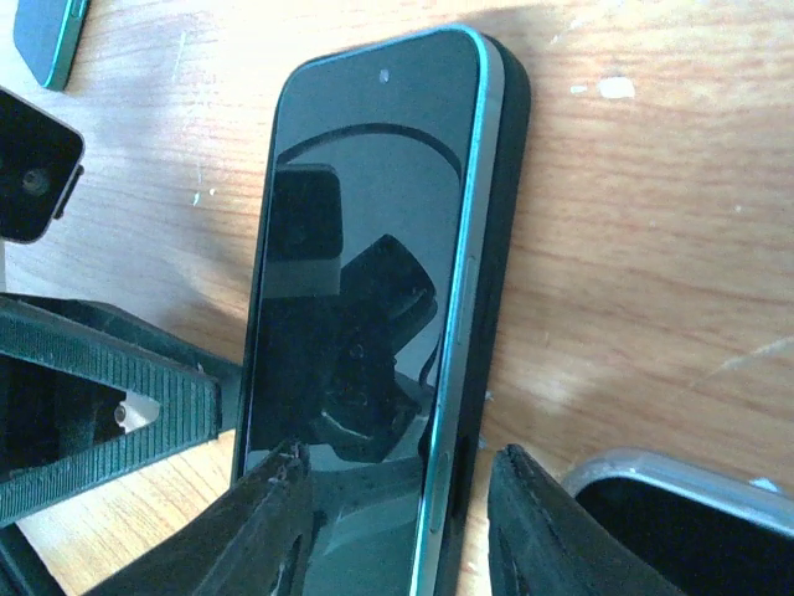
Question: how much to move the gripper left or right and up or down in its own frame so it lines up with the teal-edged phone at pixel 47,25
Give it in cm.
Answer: left by 18.1, up by 8.1

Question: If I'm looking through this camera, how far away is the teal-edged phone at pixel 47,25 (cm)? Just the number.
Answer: 24.4

